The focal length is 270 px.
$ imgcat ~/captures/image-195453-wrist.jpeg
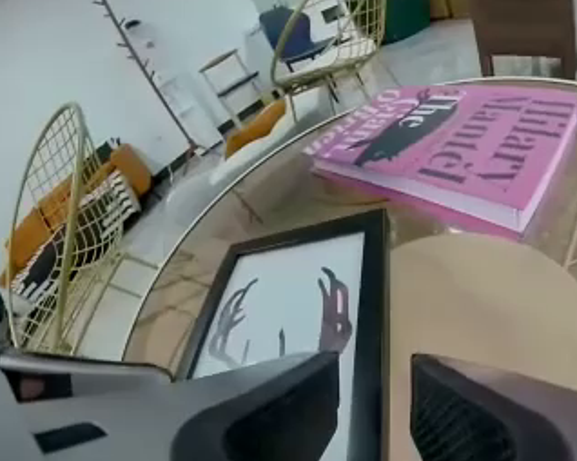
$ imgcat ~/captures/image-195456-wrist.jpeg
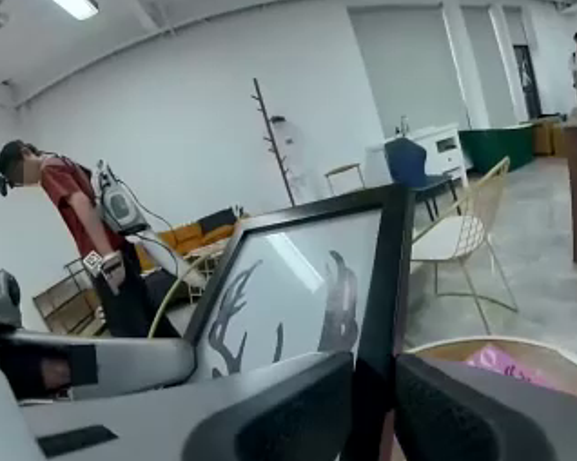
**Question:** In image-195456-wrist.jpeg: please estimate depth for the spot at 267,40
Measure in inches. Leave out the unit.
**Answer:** 108.8

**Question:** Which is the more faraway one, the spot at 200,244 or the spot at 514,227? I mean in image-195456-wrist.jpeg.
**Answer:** spot at 200,244

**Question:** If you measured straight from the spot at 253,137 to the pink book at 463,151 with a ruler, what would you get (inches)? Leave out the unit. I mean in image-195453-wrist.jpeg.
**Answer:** 40.2

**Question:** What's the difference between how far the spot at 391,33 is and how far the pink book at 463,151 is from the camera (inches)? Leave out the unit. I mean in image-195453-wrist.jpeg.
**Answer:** 98.2

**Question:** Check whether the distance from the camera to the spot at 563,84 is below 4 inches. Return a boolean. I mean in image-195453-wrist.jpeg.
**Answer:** False

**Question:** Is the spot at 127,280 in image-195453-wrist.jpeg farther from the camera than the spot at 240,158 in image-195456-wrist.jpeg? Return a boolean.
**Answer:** False

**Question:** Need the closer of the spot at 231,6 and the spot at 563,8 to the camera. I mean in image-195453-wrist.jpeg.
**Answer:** spot at 563,8

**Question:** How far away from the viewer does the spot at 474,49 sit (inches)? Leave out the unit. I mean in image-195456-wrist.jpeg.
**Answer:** 114.2

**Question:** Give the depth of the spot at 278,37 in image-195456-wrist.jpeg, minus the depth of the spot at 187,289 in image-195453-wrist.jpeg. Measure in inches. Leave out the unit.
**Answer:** 96.5

